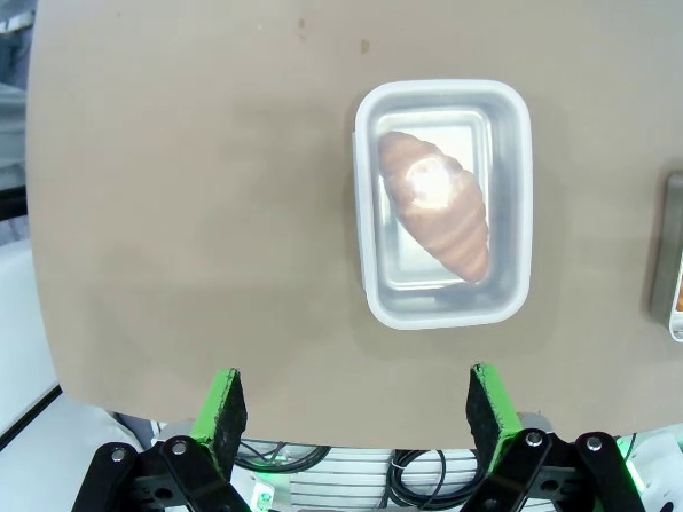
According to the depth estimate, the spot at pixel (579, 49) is 31.3 centimeters from the camera.
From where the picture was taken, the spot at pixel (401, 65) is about 33.0 centimeters away.
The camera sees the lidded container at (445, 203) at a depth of 31.0 centimeters.
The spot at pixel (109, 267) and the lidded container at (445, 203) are 33.8 centimeters apart.
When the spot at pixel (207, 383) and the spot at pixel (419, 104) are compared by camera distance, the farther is the spot at pixel (207, 383).
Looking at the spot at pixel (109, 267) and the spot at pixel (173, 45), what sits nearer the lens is the spot at pixel (173, 45).
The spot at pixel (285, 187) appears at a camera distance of 36.2 centimeters.
